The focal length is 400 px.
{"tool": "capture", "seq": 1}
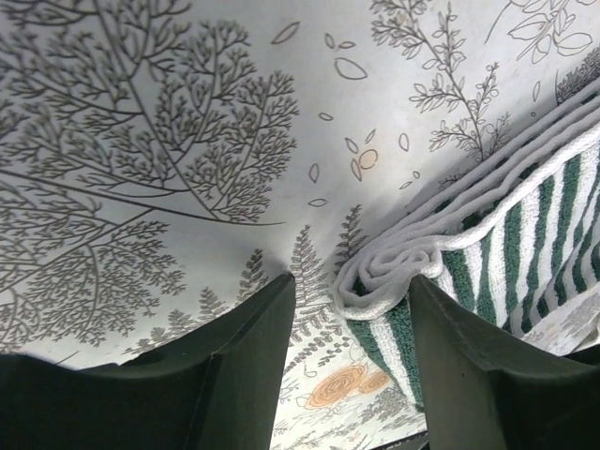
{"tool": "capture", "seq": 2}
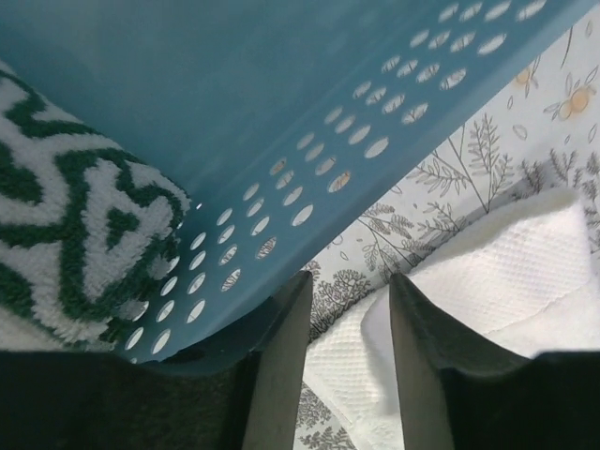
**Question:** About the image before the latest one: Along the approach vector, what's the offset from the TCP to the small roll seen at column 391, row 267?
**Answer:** 0.6 centimeters

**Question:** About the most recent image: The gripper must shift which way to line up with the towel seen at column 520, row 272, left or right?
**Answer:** right

